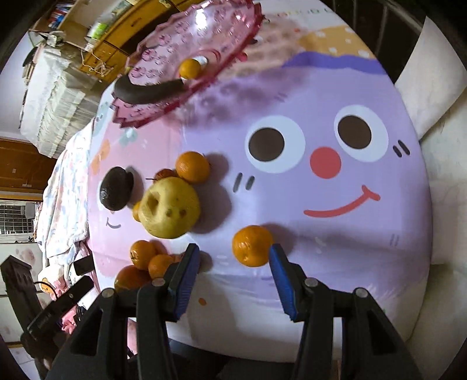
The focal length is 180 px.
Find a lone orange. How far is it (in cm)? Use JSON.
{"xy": [253, 245], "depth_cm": 15.7}
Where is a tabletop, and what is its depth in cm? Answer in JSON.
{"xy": [336, 262], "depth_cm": 15.2}
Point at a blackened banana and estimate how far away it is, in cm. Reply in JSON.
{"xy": [145, 90], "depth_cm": 20.7}
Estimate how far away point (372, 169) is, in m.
0.140
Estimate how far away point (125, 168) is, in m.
0.286
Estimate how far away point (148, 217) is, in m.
0.172
